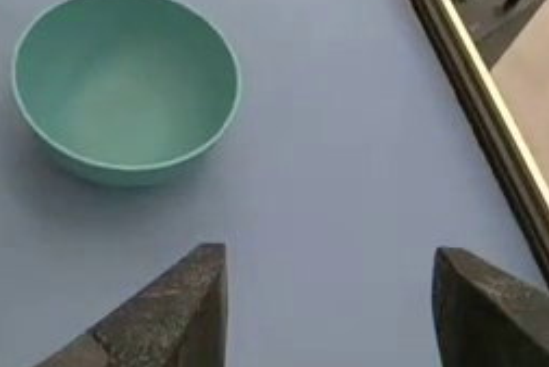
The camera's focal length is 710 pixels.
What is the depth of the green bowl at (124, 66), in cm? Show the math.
Actual span ≈ 14.3 cm
Edge pixels: (42, 139), (211, 25)
Span in pixels = sqrt((211 - 42)^2 + (139 - 25)^2) = 204 px
Depth = focal length * actual span / span in pixels = 710 * 14.3 / 204 = 49.8 cm
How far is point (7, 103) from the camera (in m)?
0.511
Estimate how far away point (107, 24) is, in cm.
51.0
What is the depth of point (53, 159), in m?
0.457
